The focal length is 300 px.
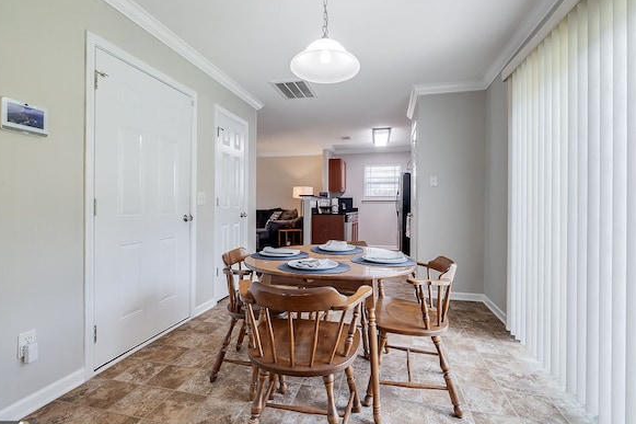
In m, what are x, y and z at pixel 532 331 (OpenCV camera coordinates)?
(1.54, 0.86, 2.15)

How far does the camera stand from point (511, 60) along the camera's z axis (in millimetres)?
2452

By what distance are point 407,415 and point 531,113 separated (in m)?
2.19

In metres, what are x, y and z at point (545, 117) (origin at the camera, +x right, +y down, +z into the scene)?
(1.53, -0.63, 2.01)

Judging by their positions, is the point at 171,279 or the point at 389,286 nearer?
the point at 171,279

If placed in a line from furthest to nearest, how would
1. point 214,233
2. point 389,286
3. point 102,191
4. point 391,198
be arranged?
1. point 391,198
2. point 389,286
3. point 214,233
4. point 102,191

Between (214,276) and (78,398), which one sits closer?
(78,398)

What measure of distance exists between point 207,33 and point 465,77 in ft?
8.41

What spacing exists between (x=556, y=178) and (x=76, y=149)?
115 inches

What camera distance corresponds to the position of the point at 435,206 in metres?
3.43

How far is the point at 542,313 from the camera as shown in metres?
2.04

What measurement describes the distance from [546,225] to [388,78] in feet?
6.93

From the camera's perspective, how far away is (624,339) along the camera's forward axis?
1.30m

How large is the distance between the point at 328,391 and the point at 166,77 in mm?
2538

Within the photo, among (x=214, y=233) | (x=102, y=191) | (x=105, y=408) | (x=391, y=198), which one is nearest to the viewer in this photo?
(x=105, y=408)

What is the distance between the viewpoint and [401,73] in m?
3.12

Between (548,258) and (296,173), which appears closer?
(548,258)

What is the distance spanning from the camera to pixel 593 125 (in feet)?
4.95

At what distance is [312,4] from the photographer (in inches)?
80.0

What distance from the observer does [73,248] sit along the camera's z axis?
1.73 meters

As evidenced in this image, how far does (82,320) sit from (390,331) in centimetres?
179

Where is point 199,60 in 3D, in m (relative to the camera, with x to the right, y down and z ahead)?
(-1.10, -1.41, 2.78)

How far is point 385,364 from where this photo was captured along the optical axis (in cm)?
204
